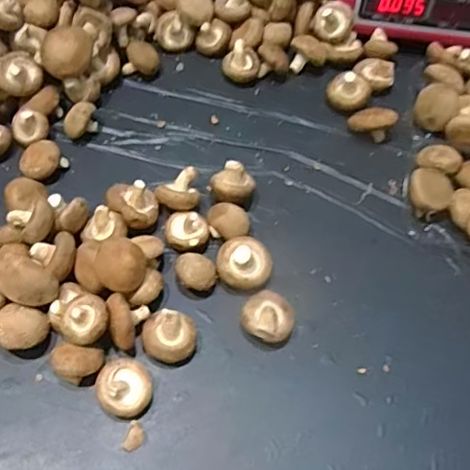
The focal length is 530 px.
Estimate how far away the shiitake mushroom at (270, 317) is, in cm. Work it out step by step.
Opposite edges: (267, 289), (267, 344)
True span ≈ 4.6 cm
Span in pixels = 344 − 289 = 55 px
Depth = focal length × true span / span in pixels = 530 × 4.6 / 55 = 44.3 cm
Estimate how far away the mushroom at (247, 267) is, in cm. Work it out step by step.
Opposite edges: (215, 263), (273, 263)
True span ≈ 5.0 cm
Span in pixels = 273 − 215 = 58 px
Depth = focal length × true span / span in pixels = 530 × 5.0 / 58 = 45.7 cm
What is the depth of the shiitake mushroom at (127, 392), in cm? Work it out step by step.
Opposite edges: (123, 357), (123, 419)
True span ≈ 4.8 cm
Span in pixels = 419 − 357 = 62 px
Depth = focal length × true span / span in pixels = 530 × 4.8 / 62 = 41.0 cm
